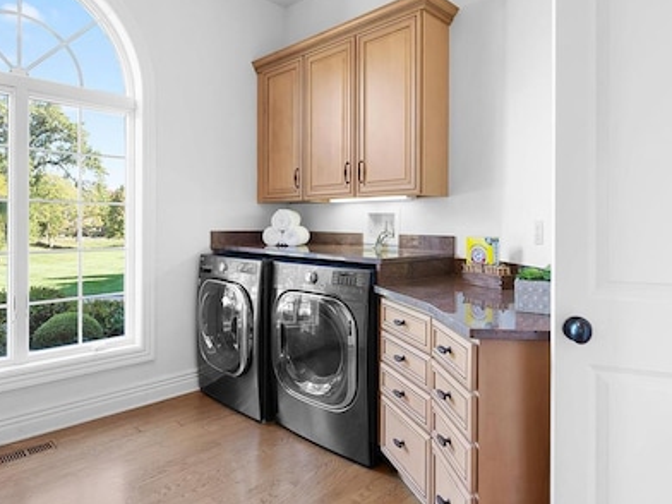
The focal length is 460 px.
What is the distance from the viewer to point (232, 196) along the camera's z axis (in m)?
3.38

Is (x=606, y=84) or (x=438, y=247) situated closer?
(x=606, y=84)

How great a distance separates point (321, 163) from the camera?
3.12 m

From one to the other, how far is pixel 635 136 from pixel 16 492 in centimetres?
262

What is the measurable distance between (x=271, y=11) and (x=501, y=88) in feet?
6.75

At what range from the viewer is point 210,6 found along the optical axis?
3.12m

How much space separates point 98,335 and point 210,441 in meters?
1.02

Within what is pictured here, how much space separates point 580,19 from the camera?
4.23ft

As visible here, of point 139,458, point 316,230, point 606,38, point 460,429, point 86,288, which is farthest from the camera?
point 316,230

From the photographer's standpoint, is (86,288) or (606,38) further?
(86,288)

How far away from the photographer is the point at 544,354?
1.55 meters

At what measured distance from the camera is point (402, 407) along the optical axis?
212 centimetres

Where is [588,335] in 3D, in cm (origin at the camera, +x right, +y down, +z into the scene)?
(64, 21, 133)

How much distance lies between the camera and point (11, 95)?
226cm

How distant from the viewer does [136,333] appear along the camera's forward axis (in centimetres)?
291

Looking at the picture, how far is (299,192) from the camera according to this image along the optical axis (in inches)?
128

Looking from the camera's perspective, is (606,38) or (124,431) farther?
(124,431)

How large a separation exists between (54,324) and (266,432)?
1.42 m

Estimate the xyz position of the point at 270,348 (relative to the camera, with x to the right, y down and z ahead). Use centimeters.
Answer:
(-42, 57, 274)

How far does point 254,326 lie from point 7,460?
1.42m

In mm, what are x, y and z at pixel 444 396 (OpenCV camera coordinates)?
(373, 517, 1788)

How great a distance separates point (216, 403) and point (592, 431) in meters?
2.27

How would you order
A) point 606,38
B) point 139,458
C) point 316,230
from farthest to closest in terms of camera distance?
point 316,230
point 139,458
point 606,38
